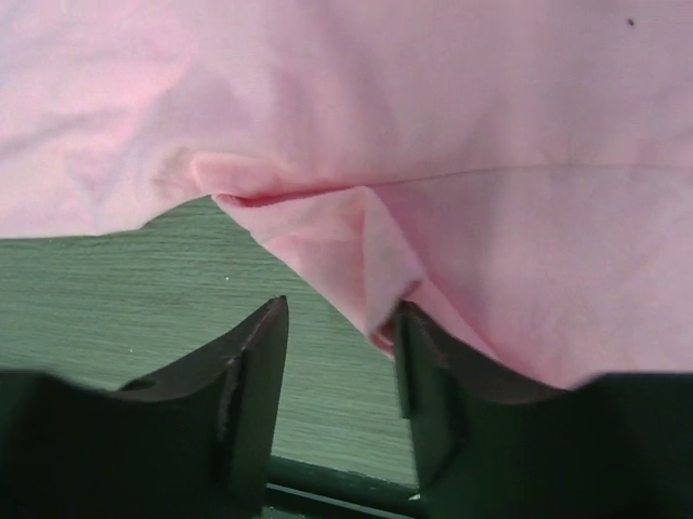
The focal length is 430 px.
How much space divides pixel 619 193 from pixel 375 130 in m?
0.083

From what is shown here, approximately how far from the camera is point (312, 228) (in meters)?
0.164

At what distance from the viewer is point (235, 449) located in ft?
0.278

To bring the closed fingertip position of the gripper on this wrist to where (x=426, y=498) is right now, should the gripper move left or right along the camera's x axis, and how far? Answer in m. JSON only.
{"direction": "right", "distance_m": 0.021}

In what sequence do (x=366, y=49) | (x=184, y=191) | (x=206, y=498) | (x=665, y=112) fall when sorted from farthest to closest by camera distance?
(x=184, y=191) > (x=366, y=49) > (x=665, y=112) > (x=206, y=498)

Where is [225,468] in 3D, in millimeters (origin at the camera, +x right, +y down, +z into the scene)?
(-23, 39, 78)

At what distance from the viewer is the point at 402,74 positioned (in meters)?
0.142

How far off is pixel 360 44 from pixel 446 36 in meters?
0.029

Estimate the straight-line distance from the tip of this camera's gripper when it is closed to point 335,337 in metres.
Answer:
0.046

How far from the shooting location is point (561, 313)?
152 mm

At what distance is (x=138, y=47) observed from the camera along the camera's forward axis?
17.5 cm

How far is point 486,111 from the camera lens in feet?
0.455

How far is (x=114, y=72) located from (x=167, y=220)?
0.220 ft

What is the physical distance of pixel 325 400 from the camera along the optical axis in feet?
0.679

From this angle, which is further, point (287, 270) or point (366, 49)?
point (287, 270)

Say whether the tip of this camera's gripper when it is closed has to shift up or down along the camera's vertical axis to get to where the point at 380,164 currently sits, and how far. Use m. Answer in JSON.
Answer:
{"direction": "up", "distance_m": 0.052}

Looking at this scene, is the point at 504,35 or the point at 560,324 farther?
the point at 560,324

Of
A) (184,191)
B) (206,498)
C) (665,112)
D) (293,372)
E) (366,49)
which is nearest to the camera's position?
(206,498)

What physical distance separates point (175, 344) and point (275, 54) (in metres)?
0.158

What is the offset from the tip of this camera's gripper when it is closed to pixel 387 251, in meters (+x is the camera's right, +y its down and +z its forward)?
(0.017, -0.021, 0.003)

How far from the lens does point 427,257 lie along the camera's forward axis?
0.162 meters

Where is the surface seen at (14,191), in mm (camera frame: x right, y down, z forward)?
(-184, -37, 232)

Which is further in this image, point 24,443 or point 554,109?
point 554,109

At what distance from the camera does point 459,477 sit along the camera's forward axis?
0.071m

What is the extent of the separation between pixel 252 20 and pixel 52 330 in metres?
0.232

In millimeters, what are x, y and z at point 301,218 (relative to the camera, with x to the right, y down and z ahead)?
(-18, -15, 163)

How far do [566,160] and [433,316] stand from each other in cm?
7.0
